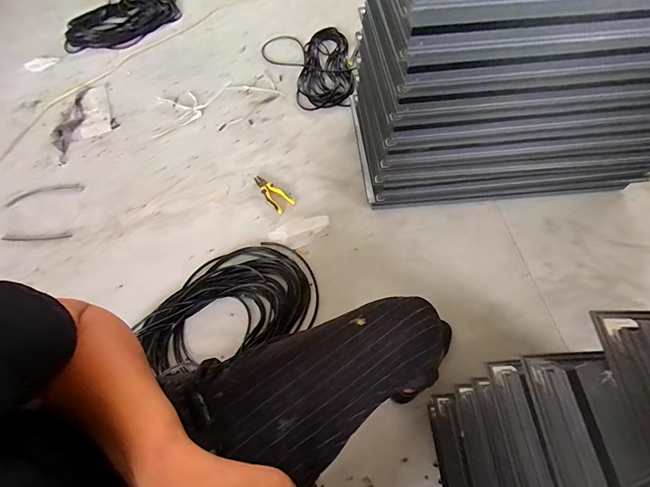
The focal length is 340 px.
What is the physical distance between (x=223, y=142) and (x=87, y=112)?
57.6cm

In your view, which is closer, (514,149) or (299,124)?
(514,149)

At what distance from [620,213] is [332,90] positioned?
115.6 cm

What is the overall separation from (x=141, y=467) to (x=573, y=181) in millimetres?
1342

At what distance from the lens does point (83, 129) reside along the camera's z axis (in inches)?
51.16

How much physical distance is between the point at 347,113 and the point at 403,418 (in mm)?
1123

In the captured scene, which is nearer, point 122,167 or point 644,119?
point 644,119

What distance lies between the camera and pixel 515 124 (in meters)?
0.908

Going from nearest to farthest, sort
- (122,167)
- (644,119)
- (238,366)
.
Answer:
(238,366)
(644,119)
(122,167)

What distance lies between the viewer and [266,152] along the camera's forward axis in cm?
133.1

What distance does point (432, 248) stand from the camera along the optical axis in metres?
1.065

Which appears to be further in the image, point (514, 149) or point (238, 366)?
point (514, 149)

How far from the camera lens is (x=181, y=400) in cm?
42.6

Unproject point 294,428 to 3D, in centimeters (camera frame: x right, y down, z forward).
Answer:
(-3.7, 22.7, 41.1)

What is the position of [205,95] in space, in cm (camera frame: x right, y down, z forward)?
(-51.6, -64.0, 145.2)

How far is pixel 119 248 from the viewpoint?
1091 millimetres

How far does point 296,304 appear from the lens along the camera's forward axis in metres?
0.998

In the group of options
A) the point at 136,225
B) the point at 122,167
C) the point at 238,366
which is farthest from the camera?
the point at 122,167

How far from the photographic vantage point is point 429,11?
0.616 metres

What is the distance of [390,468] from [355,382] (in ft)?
1.730

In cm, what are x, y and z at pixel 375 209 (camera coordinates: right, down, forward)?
(17.3, -11.5, 115.5)

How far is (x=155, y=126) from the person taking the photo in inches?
53.14

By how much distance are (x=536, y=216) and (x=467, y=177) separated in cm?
29.3
